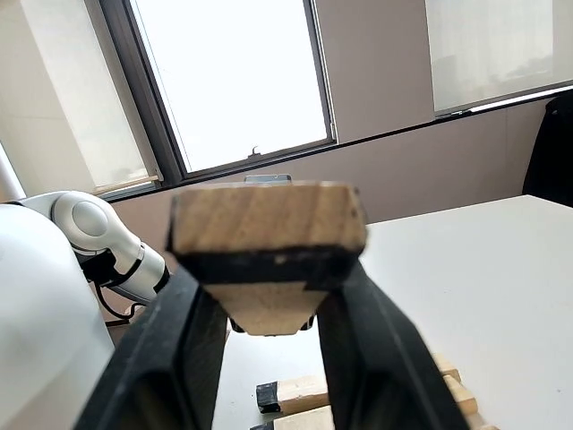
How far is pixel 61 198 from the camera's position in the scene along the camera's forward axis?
0.26 metres

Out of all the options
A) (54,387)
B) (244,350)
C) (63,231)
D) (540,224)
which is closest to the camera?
(54,387)

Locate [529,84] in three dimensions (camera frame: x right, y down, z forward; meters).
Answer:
(1.170, -0.684, 1.261)

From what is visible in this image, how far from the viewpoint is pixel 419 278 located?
0.51 m

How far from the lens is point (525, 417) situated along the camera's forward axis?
10.21 inches

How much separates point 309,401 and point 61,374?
0.812ft

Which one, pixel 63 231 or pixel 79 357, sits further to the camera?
pixel 63 231

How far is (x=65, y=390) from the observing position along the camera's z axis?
0.19m

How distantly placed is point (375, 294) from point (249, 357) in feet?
1.35

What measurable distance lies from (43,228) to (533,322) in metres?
0.56

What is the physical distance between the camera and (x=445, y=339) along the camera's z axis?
14.57 inches

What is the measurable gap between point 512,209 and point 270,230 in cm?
86.0

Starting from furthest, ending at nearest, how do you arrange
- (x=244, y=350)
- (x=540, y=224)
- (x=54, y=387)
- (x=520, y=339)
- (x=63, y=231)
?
(x=540, y=224) > (x=244, y=350) > (x=520, y=339) > (x=63, y=231) > (x=54, y=387)

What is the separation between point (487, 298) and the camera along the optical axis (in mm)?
421

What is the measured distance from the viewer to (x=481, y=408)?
27.8 cm

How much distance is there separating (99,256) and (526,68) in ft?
5.95

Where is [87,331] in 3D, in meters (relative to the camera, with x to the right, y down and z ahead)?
(-0.156, 0.081, 0.220)

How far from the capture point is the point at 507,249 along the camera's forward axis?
527 millimetres

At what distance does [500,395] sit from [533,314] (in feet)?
0.51

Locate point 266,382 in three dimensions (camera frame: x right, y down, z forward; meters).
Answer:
(-0.020, 0.211, 0.378)

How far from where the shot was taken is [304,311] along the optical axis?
85mm

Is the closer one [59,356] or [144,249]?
[59,356]
